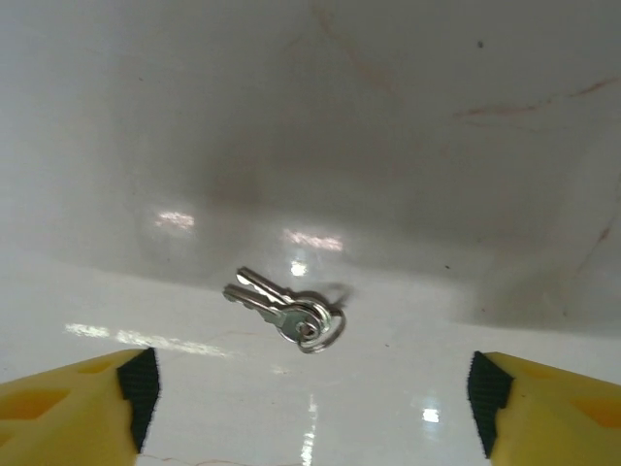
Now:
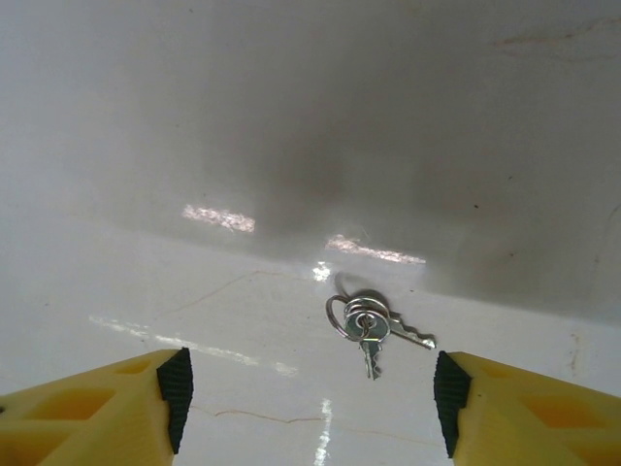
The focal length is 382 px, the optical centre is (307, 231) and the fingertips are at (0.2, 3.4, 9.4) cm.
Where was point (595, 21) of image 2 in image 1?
[553, 96]
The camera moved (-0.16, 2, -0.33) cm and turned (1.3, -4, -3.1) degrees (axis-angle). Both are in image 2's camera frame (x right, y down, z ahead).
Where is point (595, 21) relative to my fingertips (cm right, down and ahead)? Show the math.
Same point in image 1: (553, 96)
Lens distortion: small
Corrected for the turn = (553, 96) rotated by (-1.3, 4, 3.1) degrees = (598, 114)
Disparity in y = 114 - 21 = 93 px
Pixels from centre = 114 - 231 = -117 px
Depth = (focal length * move down - pixels from centre * move ahead) / disparity = (382 * 2 - (-117) * (-0.33)) / 93 = (764 - 38.61) / 93 = 725.39 / 93 = 7.8 cm
Right of the camera = (x - centre x) * depth / focal length = (595 - 307) * 7.8 / 382 = 5.9 cm
Down from the camera = (y - centre y) * depth / focal length = (21 - 231) * 7.8 / 382 = -4.3 cm
From the fingertips = (right, down, depth) - fingertips = (5.9, -4.3, 7.8) - (0.2, 3.4, 9.4) = (5.7, -7.7, -1.6) cm
If I closed now, would that point be between the fingertips? no
